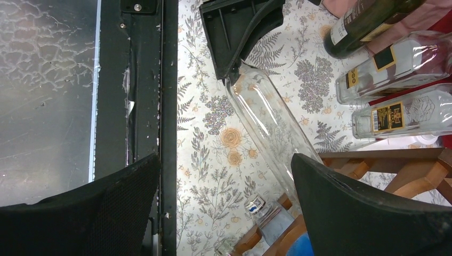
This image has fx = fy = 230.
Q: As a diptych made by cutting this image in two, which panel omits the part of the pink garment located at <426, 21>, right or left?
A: left
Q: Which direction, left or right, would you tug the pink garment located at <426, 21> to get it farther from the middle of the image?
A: right
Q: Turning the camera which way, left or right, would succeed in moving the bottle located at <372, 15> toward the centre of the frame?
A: right
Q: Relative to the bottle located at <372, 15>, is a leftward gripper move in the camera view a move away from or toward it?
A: away from
